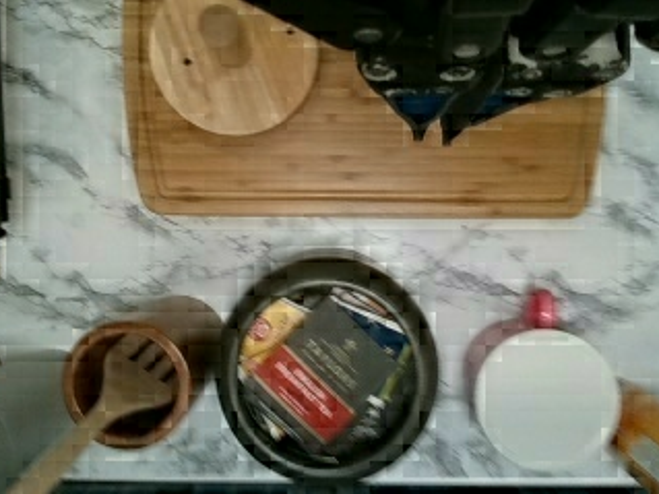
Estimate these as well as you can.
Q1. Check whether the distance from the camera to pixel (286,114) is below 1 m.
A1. yes

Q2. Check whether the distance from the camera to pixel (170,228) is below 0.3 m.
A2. no

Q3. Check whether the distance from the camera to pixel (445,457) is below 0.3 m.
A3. no

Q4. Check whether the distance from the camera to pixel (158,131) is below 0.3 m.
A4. no

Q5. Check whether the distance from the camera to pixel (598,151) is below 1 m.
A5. yes

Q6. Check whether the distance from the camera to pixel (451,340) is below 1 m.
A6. yes

